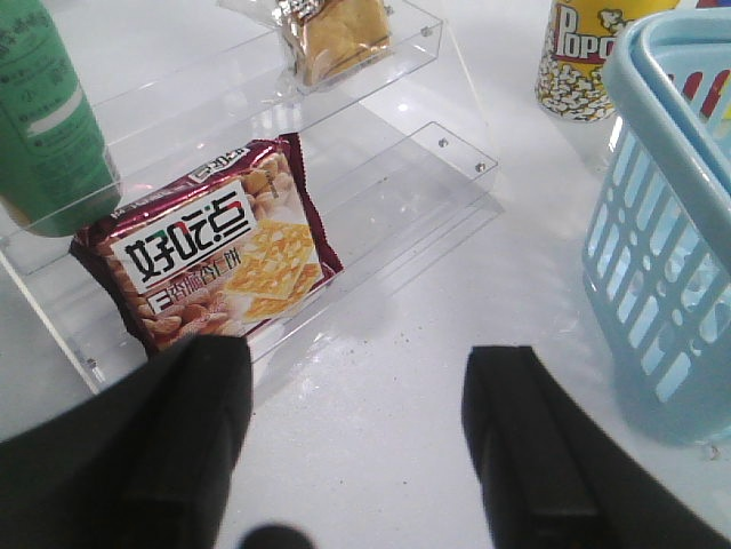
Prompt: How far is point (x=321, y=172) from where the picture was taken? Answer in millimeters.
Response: about 515 mm

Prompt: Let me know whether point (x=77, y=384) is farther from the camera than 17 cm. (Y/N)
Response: Y

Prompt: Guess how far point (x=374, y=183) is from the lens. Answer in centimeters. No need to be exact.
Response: about 51 cm

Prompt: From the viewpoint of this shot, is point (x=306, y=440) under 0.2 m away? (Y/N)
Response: N

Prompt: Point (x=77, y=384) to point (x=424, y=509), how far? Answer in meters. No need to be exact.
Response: about 0.24 m

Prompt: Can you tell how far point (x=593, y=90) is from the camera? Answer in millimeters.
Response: about 530 mm

